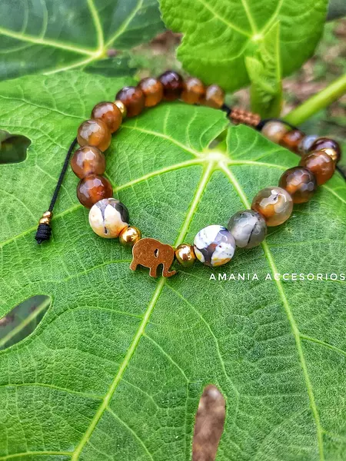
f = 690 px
[request] Any idea how far the white and gray bead at [214, 246] is from the brown agate bead at [273, 205]? Tell me briefly.
[reply] I'd say 1.5cm.
[request] How much distance lies between the gold elephant charm at [153, 257] and the beaded bracelet at [208, 237], point to point? Tell me briefly.
[reply] I'd say 1.2cm.
[request] How far is the gold elephant charm from where the picture was taken? Tell me briefly.
[reply] I'd estimate 13.5cm.
